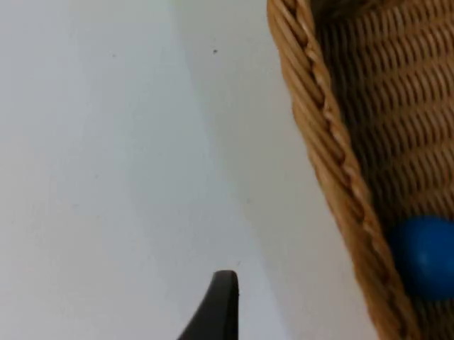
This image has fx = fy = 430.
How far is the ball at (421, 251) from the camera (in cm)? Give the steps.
Physical span ≈ 3.9 cm
Edges: (421, 216), (421, 298)
Apparent span = 298 - 216 = 82 px
Depth = focal length · physical span / apparent span = 430 · 3.9 / 82 = 20.5 cm
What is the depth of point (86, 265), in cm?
21.4
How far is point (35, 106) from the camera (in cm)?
21.2
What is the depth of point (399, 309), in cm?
18.5
